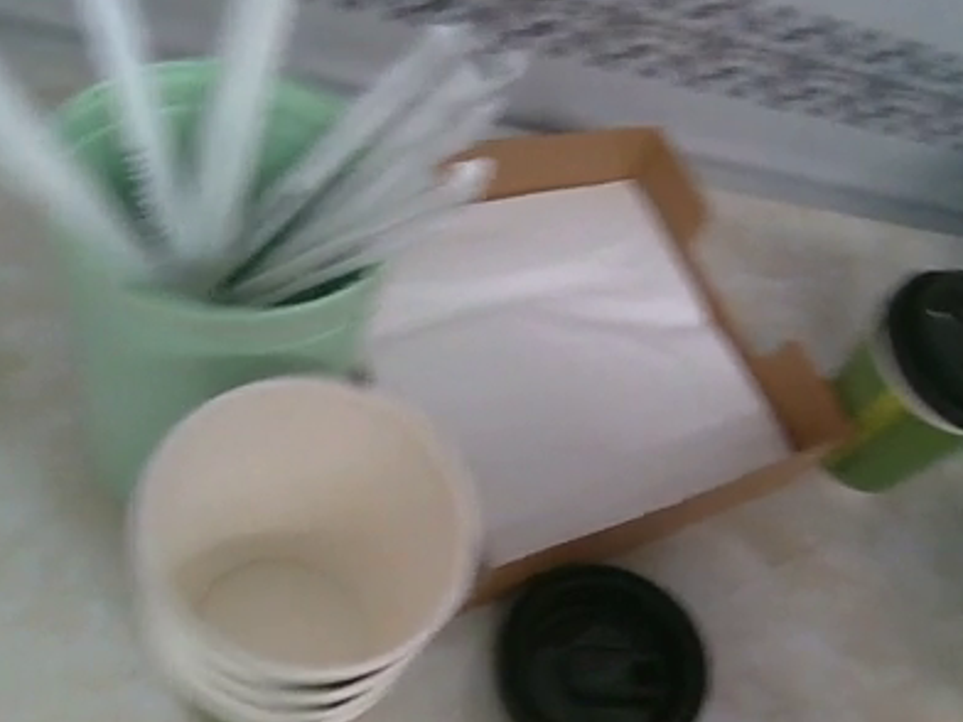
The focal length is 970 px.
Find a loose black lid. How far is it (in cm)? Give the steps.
Position in the image: (600, 669)
Edge pixels: (495, 671), (708, 671)
Apparent size = 708 - 495 = 213 px
Real size ~ 9.1 cm
Distance = focal length * real size / apparent size = 970 * 9.1 / 213 = 41.4 cm
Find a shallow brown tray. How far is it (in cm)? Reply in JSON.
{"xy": [580, 160], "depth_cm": 53.0}
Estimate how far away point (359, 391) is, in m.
0.279
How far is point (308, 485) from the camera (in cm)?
30.7
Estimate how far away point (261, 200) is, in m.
0.346
